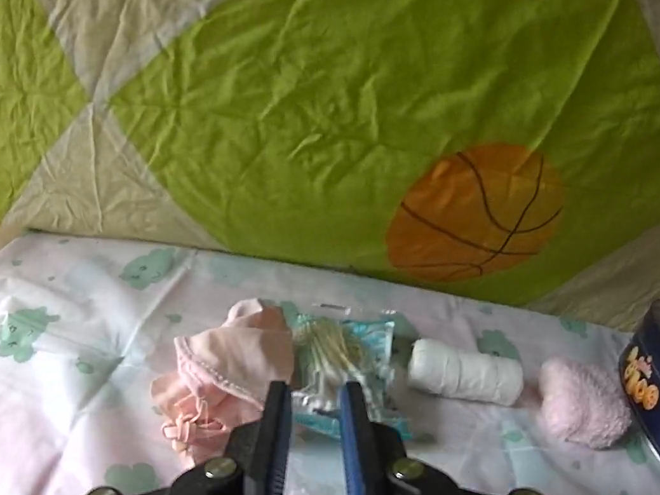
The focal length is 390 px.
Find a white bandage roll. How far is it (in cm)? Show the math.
Location: (466, 372)
Endpoints: (459, 400), (471, 351)
Apparent size = sqrt((471 - 459)**2 + (400 - 351)**2) = 50 px
Actual size ~ 3.2 cm
Depth = focal length * actual size / apparent size = 390 * 3.2 / 50 = 25.0 cm
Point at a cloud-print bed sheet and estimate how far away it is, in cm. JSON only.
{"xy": [9, 435], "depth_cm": 15.6}
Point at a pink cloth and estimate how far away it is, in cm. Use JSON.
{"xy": [231, 365], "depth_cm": 20.2}
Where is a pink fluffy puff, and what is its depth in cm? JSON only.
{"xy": [584, 413], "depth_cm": 20.5}
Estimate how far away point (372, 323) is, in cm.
27.6
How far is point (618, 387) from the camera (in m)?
0.273
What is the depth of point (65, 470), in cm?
15.1
